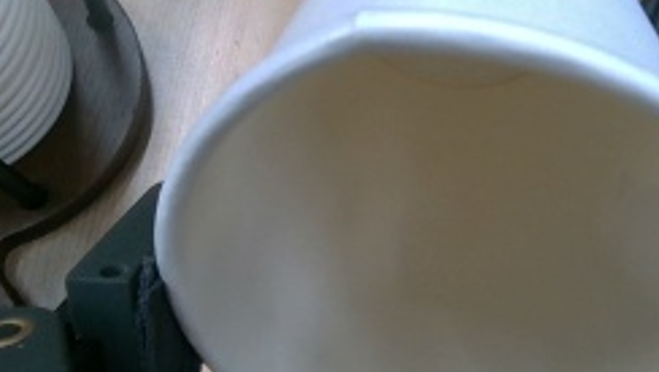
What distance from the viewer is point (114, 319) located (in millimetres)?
68

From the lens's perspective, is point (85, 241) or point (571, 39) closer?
point (571, 39)

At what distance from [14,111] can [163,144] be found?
0.155 feet

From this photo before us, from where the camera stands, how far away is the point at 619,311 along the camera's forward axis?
0.258 ft

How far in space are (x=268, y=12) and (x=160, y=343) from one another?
174 mm

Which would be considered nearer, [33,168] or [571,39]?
[571,39]

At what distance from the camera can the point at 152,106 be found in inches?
8.17

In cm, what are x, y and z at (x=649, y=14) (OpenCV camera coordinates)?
(6.8, -3.6, 12.1)

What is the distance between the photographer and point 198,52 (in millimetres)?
216

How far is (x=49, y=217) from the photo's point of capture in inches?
7.14

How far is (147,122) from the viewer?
0.674 ft

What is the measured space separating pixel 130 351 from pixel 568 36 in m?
0.058

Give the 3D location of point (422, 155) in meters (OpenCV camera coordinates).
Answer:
(0.017, -0.006, 0.104)

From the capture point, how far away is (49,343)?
0.063 meters

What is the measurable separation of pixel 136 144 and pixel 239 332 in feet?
0.440

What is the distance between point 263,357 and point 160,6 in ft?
0.568

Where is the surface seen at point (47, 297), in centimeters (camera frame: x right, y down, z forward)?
(-8.6, 3.4, 18.3)

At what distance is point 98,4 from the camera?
0.194 m

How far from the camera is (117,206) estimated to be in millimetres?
194

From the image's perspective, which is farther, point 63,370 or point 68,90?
point 68,90

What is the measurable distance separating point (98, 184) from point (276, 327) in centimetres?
12.4
